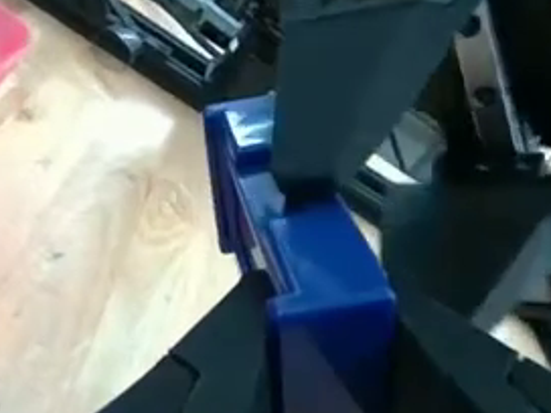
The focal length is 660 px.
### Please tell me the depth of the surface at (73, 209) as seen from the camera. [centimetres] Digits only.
34.3

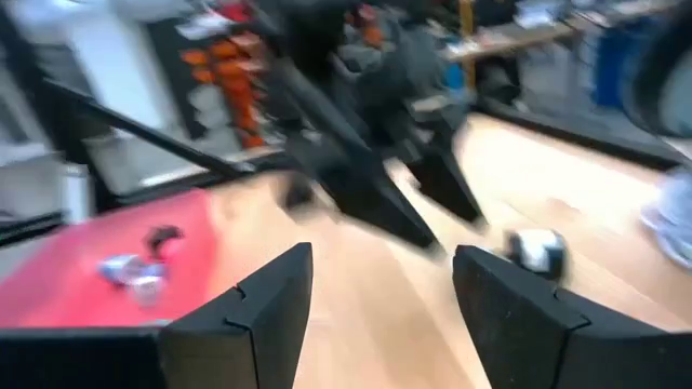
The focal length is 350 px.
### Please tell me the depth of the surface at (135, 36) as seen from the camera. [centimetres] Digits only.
383.3

